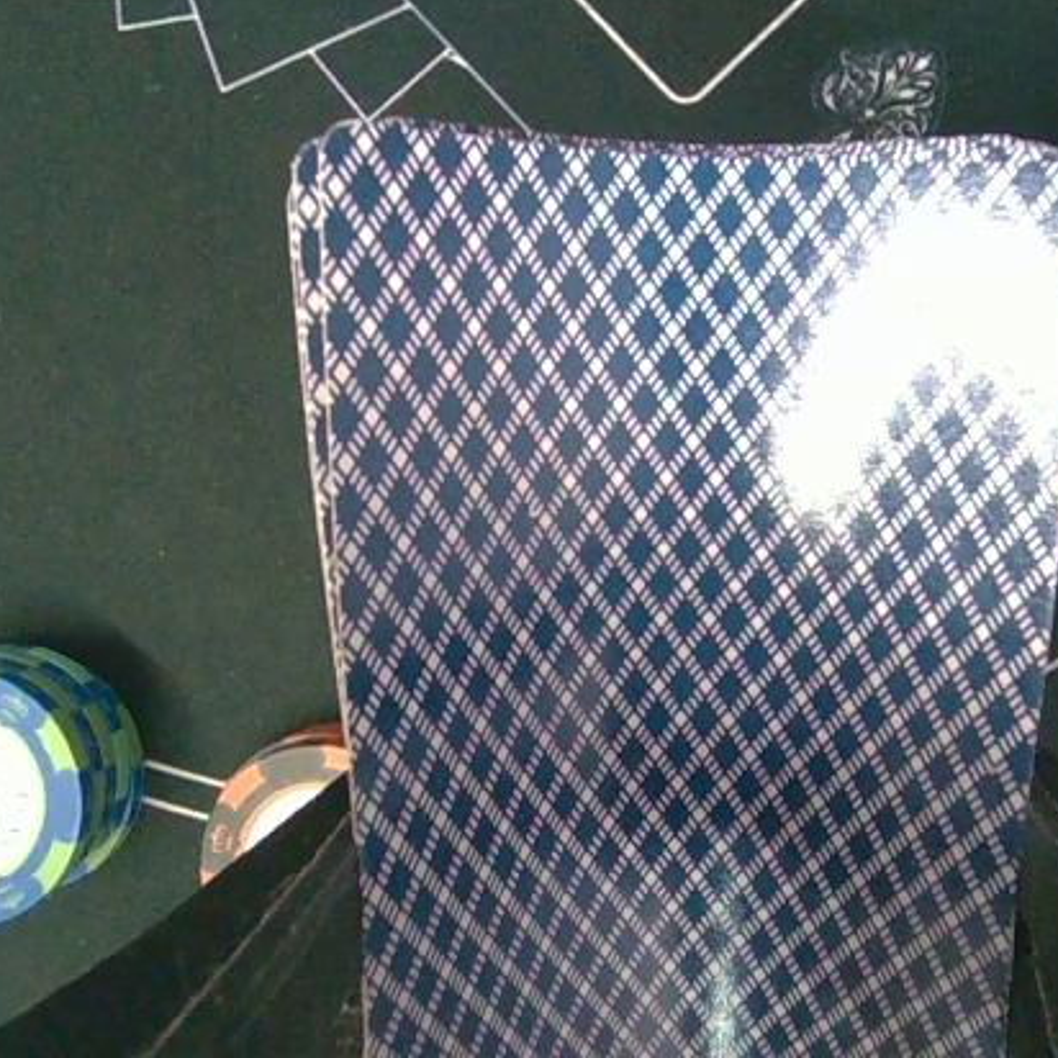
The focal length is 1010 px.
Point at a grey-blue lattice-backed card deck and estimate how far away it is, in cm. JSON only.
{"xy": [694, 430], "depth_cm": 7.5}
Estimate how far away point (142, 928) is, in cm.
16.7
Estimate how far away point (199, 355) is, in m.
0.17
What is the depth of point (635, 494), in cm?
7.5
